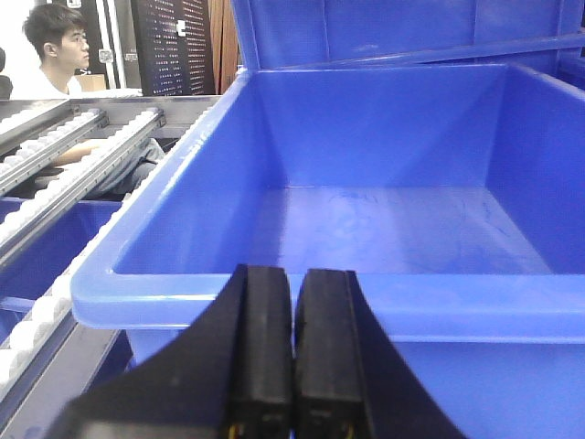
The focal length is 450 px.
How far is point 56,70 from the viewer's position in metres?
1.83

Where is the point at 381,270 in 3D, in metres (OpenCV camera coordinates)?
(0.105, 0.074, 0.465)

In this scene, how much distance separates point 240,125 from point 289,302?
1.283 ft

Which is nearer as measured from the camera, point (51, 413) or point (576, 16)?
point (51, 413)

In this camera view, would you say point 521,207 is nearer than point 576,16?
Yes

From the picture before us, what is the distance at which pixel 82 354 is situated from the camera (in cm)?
35.9

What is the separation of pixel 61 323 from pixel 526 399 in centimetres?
40.2

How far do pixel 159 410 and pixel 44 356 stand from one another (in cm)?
40.4

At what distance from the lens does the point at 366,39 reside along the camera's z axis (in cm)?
59.9

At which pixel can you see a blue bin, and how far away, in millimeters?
(385, 220), 554 millimeters

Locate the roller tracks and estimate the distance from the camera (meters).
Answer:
(56, 198), 0.701 meters

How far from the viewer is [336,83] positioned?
0.59 meters

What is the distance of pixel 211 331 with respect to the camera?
87 millimetres

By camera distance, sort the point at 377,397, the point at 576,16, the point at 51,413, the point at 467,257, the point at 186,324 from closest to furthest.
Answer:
the point at 377,397 < the point at 186,324 < the point at 51,413 < the point at 467,257 < the point at 576,16

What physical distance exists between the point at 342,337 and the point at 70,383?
12.30 inches

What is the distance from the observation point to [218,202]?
37.8 centimetres

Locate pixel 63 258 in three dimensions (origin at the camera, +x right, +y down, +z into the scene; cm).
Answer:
(-49.4, 13.8, 104.8)

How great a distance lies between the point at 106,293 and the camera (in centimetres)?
17.8

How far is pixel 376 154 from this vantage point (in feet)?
2.02
